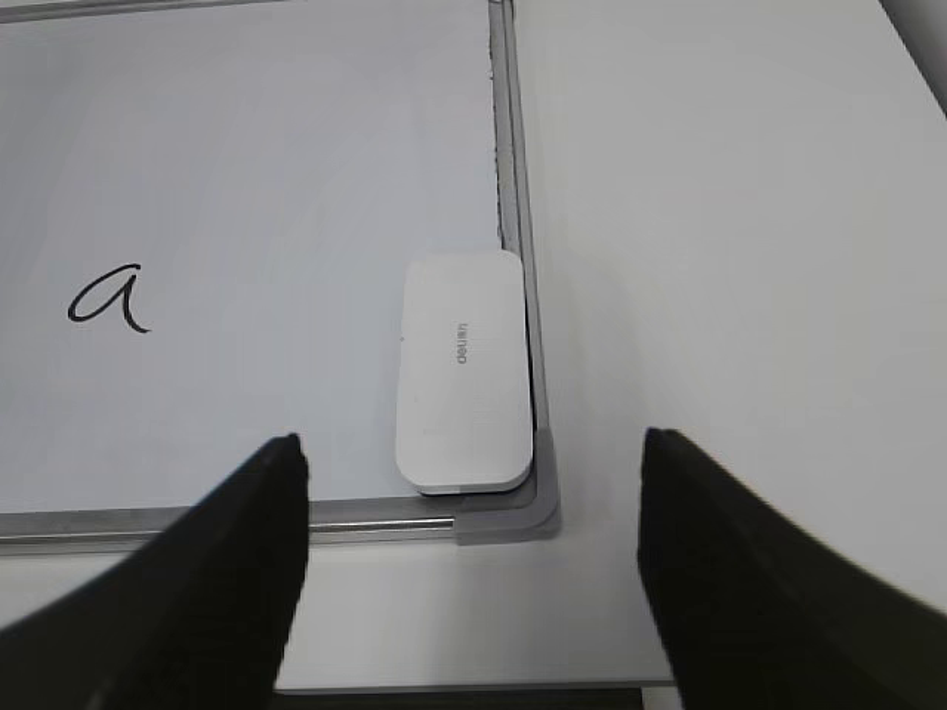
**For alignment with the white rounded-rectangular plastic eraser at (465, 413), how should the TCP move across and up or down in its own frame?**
Move the gripper 0.1 cm right and 10.2 cm down.

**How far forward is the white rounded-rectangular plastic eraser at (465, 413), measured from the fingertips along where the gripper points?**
Still 19.0 cm.

